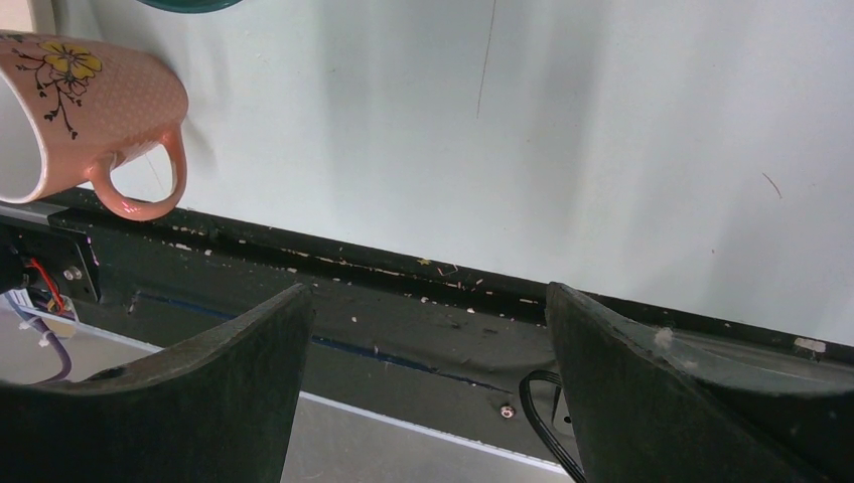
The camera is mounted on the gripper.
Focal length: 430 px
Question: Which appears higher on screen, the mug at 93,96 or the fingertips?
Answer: The mug at 93,96

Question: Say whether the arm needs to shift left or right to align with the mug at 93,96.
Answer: Left

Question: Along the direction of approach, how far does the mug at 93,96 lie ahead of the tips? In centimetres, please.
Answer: 11.6 centimetres

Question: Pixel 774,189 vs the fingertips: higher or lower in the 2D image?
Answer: Higher

